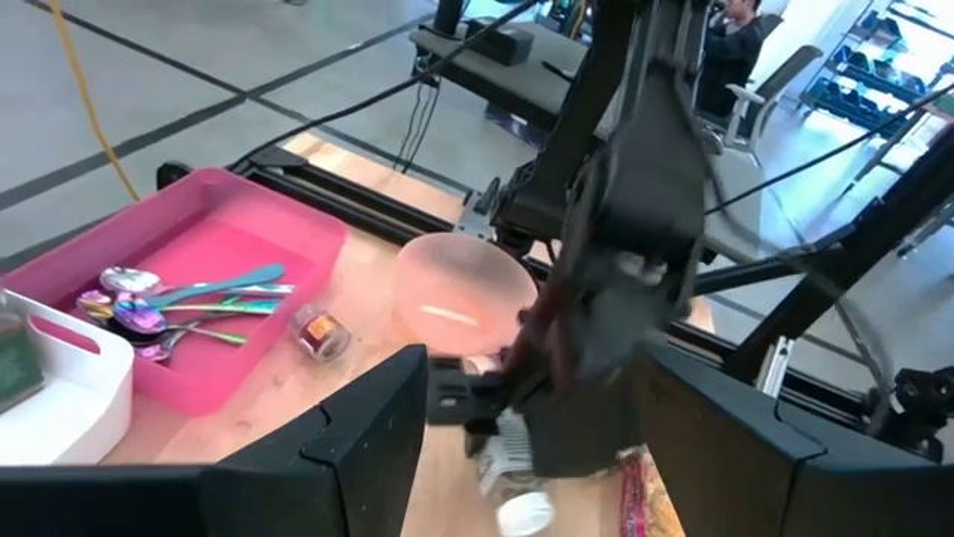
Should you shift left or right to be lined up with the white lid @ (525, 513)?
right
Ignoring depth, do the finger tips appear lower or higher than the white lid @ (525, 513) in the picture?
higher
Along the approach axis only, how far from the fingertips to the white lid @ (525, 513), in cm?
20.0
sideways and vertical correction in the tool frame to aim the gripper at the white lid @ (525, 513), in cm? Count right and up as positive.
2.5, -25.7
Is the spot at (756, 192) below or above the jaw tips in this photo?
above
